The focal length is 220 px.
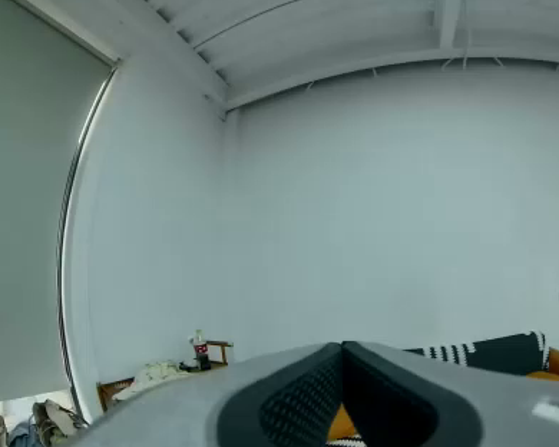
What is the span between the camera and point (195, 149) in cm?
168.8

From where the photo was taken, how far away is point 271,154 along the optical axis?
5.785ft

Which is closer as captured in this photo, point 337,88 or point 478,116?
point 478,116

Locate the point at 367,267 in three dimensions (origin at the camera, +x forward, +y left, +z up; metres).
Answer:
(1.226, -0.531, -0.269)

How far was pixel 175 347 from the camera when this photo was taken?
123.2 cm

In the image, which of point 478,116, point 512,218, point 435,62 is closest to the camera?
point 512,218

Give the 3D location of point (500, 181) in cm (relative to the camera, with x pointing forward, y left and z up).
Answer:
(88.9, -134.4, 30.6)

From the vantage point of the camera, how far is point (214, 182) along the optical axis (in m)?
1.829

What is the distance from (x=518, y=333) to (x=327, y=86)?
2.305 metres

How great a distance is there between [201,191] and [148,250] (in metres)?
0.616

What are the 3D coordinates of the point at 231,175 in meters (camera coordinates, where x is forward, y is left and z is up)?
(1.872, 0.409, 0.402)

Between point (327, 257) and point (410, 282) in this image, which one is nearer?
point (410, 282)

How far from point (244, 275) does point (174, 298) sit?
52.4 centimetres

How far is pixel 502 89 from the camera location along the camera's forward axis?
93.8cm

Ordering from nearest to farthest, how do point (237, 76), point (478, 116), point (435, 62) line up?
point (478, 116), point (435, 62), point (237, 76)

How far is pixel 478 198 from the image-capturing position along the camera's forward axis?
955mm

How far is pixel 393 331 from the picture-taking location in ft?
3.499

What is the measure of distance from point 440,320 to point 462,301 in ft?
0.565

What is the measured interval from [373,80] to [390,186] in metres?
0.957

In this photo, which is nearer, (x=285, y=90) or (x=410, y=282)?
(x=410, y=282)

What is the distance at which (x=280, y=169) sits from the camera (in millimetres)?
1690

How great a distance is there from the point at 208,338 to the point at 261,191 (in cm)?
115.9

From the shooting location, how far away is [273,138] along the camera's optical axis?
1.797 m
